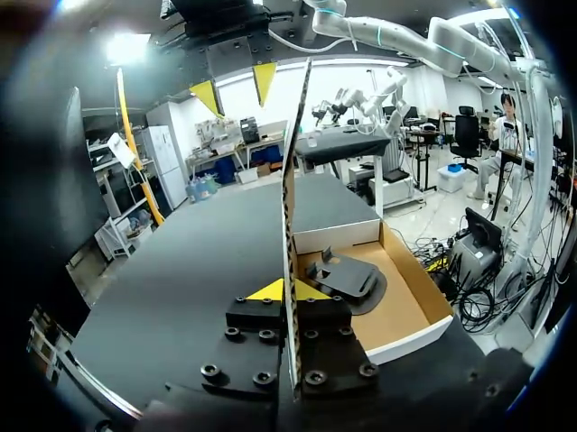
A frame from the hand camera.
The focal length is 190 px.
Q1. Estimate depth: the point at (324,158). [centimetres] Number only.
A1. 125.8

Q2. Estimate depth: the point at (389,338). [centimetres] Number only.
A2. 13.3

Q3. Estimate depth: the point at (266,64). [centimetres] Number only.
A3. 11.8

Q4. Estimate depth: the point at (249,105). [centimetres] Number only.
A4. 414.0

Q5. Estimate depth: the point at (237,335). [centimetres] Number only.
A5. 6.4

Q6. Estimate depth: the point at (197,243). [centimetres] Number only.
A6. 41.9

